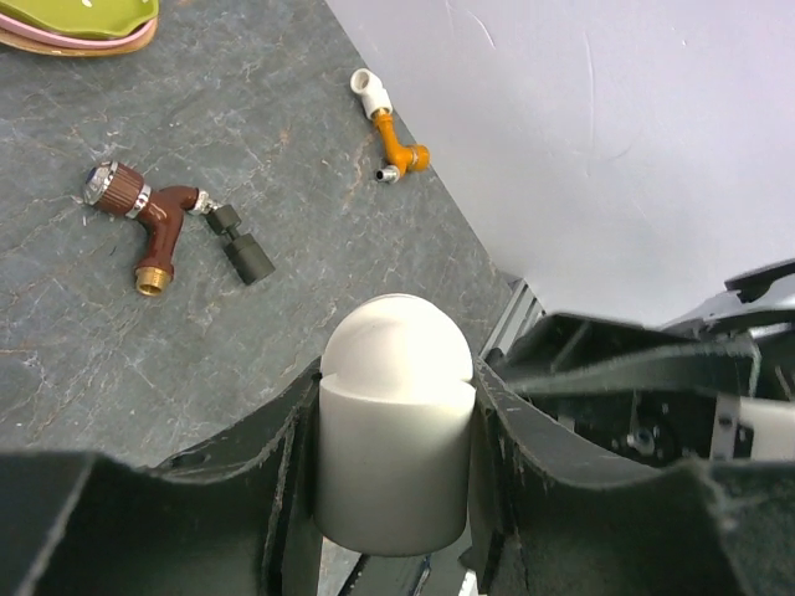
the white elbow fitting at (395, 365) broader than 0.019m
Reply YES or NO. YES
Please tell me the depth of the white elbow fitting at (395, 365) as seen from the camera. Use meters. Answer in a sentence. The range from the camera to the white elbow fitting at (395, 365) is 0.106m.
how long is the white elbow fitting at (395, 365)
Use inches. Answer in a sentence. The object referred to as the white elbow fitting at (395, 365) is roughly 2.4in long.
